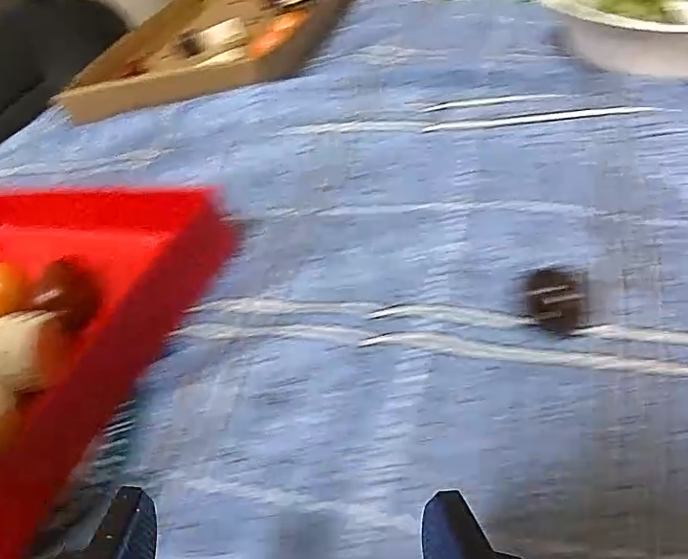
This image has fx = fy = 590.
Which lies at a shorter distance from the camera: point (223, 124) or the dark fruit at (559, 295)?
the dark fruit at (559, 295)
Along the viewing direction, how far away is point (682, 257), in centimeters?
around 22.1 cm
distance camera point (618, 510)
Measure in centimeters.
around 15.2 cm
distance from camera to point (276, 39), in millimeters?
around 443 mm
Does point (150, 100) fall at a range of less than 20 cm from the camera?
nope
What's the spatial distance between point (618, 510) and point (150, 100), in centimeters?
around 42.8 cm
